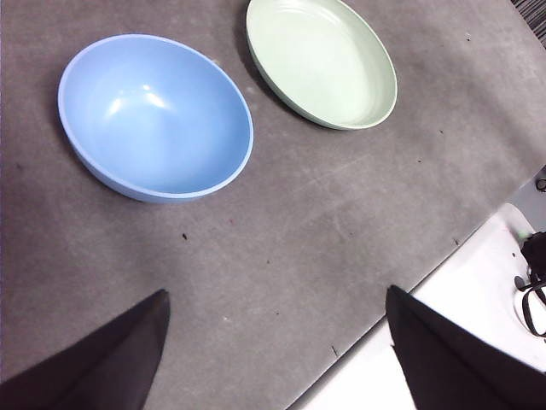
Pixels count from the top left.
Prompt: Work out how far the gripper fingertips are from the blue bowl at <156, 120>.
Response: ~25 centimeters

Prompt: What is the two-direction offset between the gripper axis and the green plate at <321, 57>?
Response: 5 centimeters right, then 7 centimeters up

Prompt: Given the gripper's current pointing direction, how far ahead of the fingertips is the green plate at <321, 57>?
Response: ~40 centimeters

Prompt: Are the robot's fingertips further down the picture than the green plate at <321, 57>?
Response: yes

